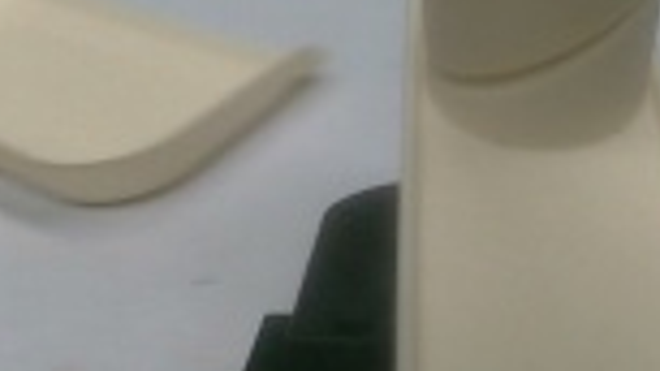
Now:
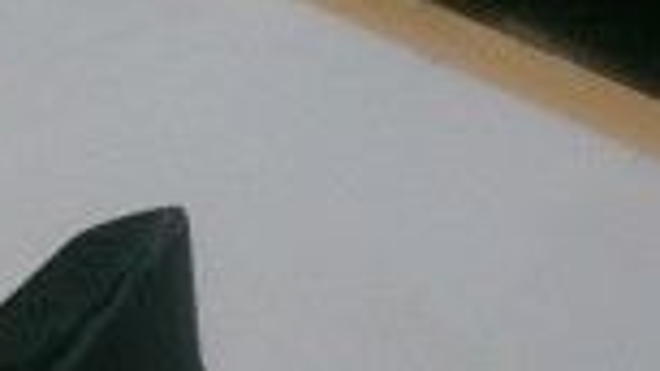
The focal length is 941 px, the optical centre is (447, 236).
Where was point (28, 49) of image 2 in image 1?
[370, 49]
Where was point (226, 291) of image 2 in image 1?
out of view
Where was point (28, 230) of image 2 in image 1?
hidden
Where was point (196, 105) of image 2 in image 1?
hidden
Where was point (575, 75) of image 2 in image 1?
out of view
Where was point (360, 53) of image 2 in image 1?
out of view
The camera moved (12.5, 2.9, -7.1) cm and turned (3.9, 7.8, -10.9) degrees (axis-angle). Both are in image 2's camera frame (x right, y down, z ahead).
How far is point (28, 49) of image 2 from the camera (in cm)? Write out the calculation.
Same point in image 1: (370, 49)
Lens distortion: small
Corrected for the turn = (370, 49) rotated by (-3.9, -7.8, 10.9) degrees = (272, 88)
Shift in x = 272 - 28 = 244 px
Pixels from centre = 272 - 447 = -175 px
Depth = (focal length * move right - pixels from centre * move ahead) / shift = (941 * 12.5 - (-175) * (-7.1)) / 244 = (11762.5 - 1242.5) / 244 = 10520 / 244 = 43.1 cm
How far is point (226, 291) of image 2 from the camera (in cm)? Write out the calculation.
Same point in image 1: out of view, so can't triangulate
Estimated depth: about 32.7 cm
